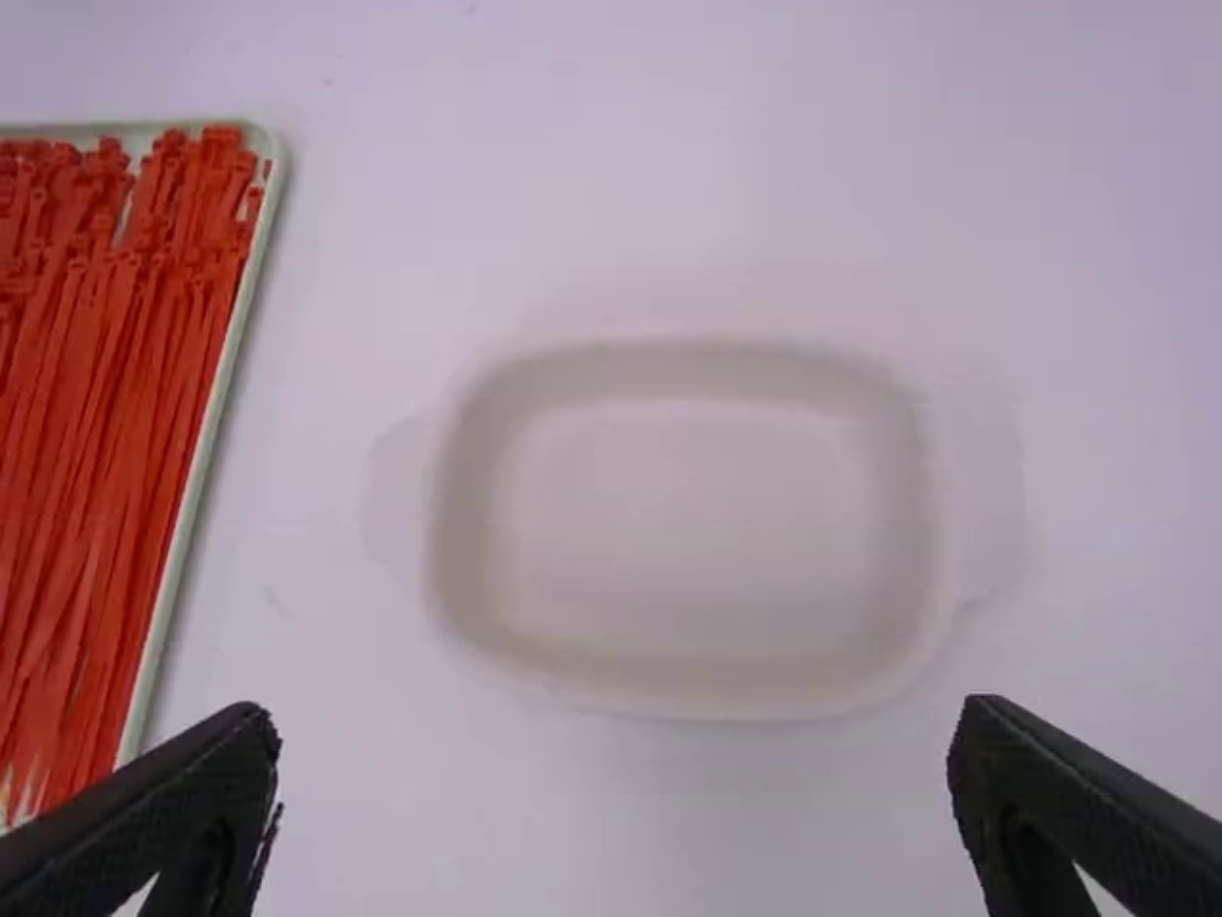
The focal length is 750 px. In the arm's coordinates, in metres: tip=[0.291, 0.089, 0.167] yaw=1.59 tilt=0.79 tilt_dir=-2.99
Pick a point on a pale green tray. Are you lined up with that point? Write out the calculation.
Pale green tray: pixel (189, 514)
Going straight down, the gripper lands at: (692, 727)
Error right in the image ≈ -0.221 m
Error up in the image ≈ 0.090 m
Image right, in the arm's axes = (cos(yaw), sin(yaw)) = (cos(1.59), sin(1.59)) = (-0.019, 1.000)
Image up, in the arm's axes = (-sin(yaw), cos(yaw)) = (-1.000, -0.019)
Move = error right × image right + error up × image up = -0.221 × (-0.019, 1.000) + 0.090 × (-1.000, -0.019) = (-0.086, -0.223) m
Goal = tip + move = (0.291, 0.089) + (-0.086, -0.223) = (0.205, -0.134) m
Length of the move = √((-0.086)² + (-0.223)²) = 0.239 m
Lined up (within 0.02 m)? 0.239 ≥ 0.02, so no
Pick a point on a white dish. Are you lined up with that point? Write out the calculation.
White dish: pixel (688, 526)
Going straight down, the gripper lands at: (692, 727)
Error right in the image ≈ 0.002 m
Error up in the image ≈ 0.079 m
Image right, in the arm's axes = (cos(yaw), sin(yaw)) = (cos(1.59), sin(1.59)) = (-0.019, 1.000)
Image up, in the arm's axes = (-sin(yaw), cos(yaw)) = (-1.000, -0.019)
Move = error right × image right + error up × image up = 0.002 × (-0.019, 1.000) + 0.079 × (-1.000, -0.019) = (-0.079, 0.000) m
Goal = tip + move = (0.291, 0.089) + (-0.079, 0.000) = (0.212, 0.089) m
Length of the move = √((-0.079)² + 0.000²) = 0.079 m
Lined up (within 0.02 m)? 0.079 ≥ 0.02, so no
